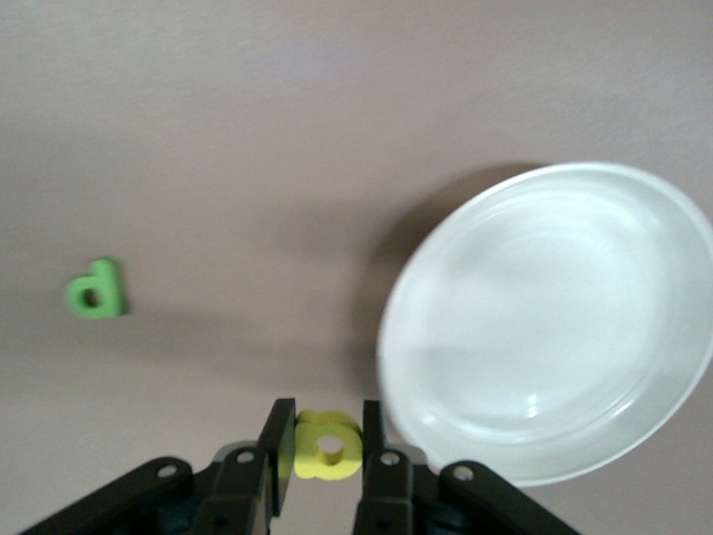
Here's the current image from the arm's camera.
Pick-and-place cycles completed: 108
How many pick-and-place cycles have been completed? A total of 108 pick-and-place cycles have been completed.
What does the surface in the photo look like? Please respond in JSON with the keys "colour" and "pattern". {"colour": "greyish beige", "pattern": "plain"}
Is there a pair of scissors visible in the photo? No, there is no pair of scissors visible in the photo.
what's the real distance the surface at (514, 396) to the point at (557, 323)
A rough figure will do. about 5 cm
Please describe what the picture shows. The picture shows a black gripper holding a yellow, flower-like piece with a hole in its centre, near a round white dish and a small green piece shaped like the letter d, against a plain greyish-beige surface.
